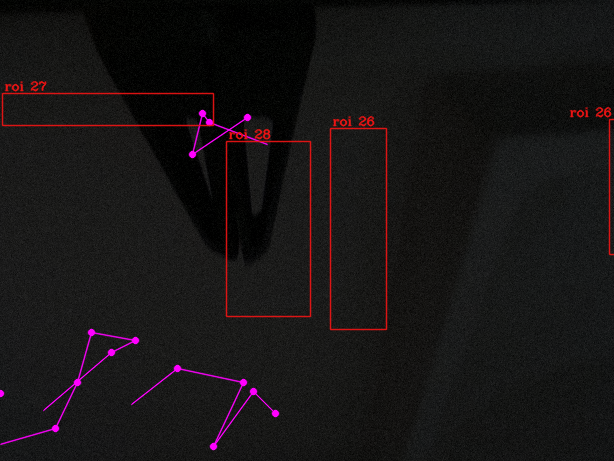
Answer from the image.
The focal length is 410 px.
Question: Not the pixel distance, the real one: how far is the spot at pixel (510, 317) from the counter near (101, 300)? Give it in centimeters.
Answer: 29.8 cm

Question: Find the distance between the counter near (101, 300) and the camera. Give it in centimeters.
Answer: 24.6 cm

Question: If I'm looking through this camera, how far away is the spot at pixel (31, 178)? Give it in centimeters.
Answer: 19.2 cm

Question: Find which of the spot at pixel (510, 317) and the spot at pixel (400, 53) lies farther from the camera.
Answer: the spot at pixel (510, 317)

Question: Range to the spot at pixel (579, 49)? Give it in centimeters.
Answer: 18.9 cm

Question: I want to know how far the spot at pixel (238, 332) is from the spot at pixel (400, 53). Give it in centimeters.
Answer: 19.5 cm

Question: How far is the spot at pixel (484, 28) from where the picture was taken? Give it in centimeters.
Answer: 17.7 cm

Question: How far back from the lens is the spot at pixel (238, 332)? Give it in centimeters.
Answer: 27.8 cm

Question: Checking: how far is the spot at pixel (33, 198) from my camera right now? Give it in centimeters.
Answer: 19.9 cm

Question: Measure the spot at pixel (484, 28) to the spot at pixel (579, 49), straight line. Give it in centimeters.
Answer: 4.6 cm

